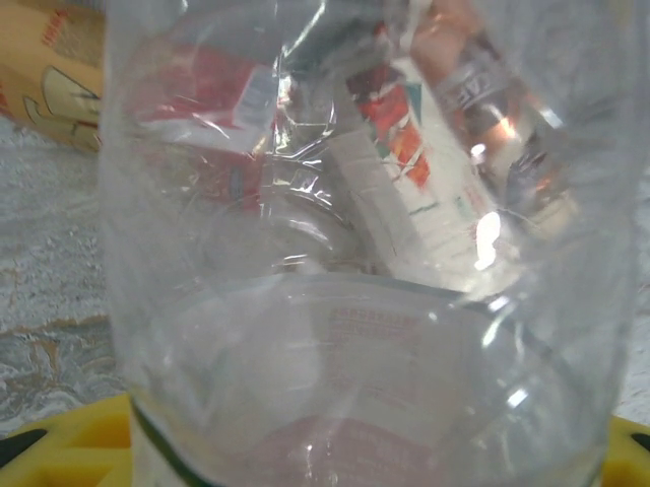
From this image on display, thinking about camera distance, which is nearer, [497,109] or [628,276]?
[497,109]

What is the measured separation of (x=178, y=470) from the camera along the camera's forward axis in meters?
0.07

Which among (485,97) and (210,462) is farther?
(485,97)

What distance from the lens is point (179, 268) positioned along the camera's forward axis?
0.21 metres

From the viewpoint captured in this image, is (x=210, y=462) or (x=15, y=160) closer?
(x=210, y=462)

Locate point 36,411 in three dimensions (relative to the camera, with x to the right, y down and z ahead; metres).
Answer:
(-0.137, 0.078, 0.184)

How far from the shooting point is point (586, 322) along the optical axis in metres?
0.24

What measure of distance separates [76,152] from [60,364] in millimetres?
117

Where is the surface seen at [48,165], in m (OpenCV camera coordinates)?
(-0.158, -0.044, 0.220)

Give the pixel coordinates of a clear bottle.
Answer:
(355, 304)

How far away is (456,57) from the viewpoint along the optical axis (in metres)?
0.22

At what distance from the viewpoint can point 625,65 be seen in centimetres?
30.6

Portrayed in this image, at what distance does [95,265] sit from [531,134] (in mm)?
257

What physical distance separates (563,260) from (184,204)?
0.22 m

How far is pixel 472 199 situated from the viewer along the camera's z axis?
18.4 centimetres

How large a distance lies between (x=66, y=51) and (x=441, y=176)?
17.5 cm

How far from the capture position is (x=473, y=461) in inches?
2.83

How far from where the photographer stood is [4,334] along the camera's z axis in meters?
0.19
